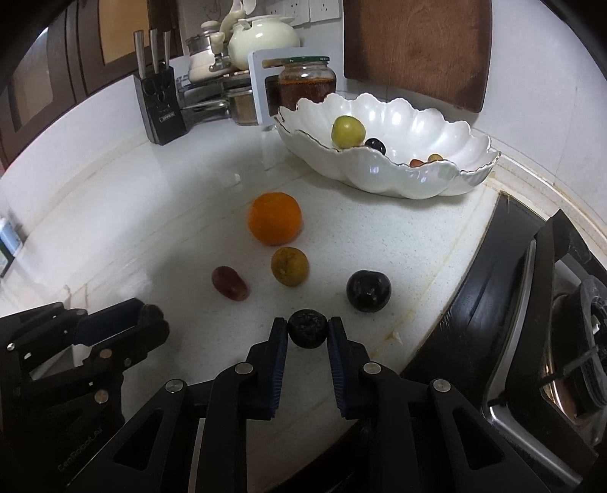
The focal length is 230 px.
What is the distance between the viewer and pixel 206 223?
224 millimetres

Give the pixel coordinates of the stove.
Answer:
(531, 303)

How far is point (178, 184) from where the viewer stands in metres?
0.29

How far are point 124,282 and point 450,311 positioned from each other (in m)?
0.28

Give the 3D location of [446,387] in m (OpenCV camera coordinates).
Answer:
(0.048, 0.043, 0.061)

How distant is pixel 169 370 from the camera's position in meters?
0.13

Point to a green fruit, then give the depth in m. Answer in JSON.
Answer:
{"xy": [348, 131], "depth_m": 0.268}

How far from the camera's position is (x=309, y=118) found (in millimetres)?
305

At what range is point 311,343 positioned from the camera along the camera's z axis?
116 mm

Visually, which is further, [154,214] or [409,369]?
[154,214]

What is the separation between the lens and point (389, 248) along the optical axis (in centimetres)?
18.6

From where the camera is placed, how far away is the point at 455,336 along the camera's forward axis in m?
0.13

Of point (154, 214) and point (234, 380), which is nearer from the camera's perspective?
point (234, 380)

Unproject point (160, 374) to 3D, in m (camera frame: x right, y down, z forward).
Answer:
(-0.101, 0.078, 0.123)

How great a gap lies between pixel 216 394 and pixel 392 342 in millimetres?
110

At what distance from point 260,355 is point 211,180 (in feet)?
0.89

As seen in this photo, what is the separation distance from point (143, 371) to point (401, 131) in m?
0.45

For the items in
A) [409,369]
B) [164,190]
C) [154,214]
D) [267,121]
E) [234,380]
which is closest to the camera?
[234,380]

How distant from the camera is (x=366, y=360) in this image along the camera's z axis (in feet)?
0.28
